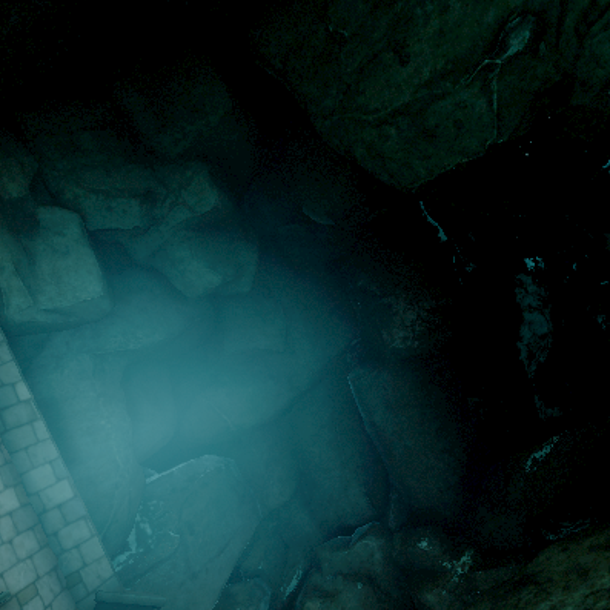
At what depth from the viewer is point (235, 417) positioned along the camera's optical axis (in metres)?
13.9

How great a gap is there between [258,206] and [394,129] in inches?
216

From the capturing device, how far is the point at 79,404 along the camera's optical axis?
29.1 feet

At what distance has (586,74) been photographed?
5.90 meters

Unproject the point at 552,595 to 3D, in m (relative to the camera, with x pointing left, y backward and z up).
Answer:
(-3.34, -6.22, -3.91)

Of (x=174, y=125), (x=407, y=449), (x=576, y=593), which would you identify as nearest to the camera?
(x=576, y=593)

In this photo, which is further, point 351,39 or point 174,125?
point 174,125

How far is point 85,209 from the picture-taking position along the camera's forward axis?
886 cm

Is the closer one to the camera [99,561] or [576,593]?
[576,593]

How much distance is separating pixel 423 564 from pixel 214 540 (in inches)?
255

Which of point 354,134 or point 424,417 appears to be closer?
point 354,134

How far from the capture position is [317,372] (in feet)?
48.0

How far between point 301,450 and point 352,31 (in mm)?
11507

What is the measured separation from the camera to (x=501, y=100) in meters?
6.54

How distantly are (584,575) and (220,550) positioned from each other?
8932mm

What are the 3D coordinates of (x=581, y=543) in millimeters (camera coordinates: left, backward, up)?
(-4128, -6941, -3556)

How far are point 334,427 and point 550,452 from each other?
6.35 m

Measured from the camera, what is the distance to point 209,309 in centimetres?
1251

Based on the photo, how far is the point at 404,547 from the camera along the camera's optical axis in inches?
568

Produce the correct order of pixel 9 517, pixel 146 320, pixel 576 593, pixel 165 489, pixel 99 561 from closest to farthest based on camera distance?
1. pixel 576 593
2. pixel 9 517
3. pixel 99 561
4. pixel 146 320
5. pixel 165 489

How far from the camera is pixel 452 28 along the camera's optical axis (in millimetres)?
6569

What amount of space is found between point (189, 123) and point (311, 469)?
34.7 ft

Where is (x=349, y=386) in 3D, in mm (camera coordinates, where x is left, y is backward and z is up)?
(-1473, -15913, -2706)
